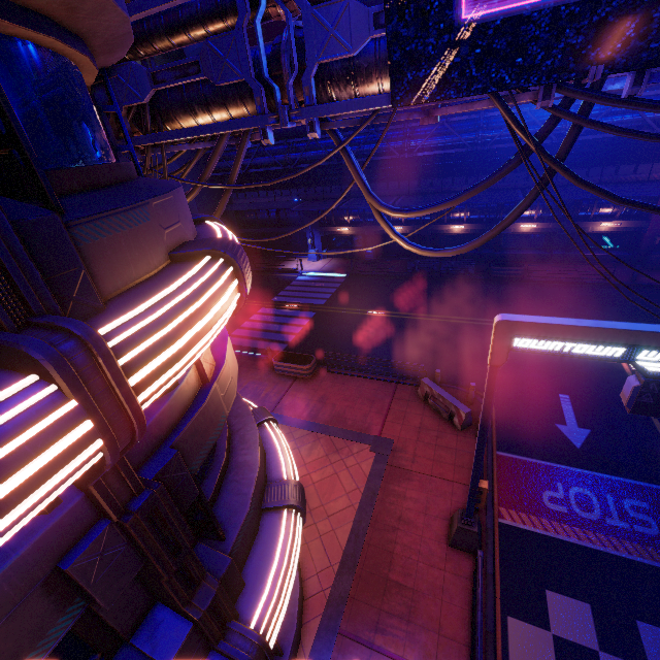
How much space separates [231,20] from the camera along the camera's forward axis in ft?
21.1

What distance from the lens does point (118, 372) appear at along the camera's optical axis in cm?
210

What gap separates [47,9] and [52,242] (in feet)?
7.65

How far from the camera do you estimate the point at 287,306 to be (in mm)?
24859

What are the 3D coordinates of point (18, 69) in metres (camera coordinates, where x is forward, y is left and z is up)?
(2.86, 2.71, 2.26)

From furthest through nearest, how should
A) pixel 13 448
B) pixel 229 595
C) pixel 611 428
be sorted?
1. pixel 611 428
2. pixel 229 595
3. pixel 13 448

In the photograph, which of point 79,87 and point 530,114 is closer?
point 79,87

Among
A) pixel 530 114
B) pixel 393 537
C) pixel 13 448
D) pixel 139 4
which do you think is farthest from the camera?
pixel 530 114

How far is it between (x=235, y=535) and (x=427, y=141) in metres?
26.6

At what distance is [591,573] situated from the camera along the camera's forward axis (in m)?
8.65

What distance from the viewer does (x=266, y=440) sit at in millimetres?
7410

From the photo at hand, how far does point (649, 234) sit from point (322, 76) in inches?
1091

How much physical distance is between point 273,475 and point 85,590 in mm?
4010

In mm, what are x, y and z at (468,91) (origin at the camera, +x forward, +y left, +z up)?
(5211, -2190, 3770)

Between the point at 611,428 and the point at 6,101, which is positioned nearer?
the point at 6,101

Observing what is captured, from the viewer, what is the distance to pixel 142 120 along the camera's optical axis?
7891mm

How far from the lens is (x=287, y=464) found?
6.82 meters

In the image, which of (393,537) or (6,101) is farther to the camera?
(393,537)

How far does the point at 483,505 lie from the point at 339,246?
90.5ft

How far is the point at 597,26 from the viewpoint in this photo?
429 centimetres

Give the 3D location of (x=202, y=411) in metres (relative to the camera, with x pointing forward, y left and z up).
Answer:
(4.12, 1.59, -1.02)

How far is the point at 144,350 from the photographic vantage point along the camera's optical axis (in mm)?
2369

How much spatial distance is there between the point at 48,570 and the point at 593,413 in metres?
16.5
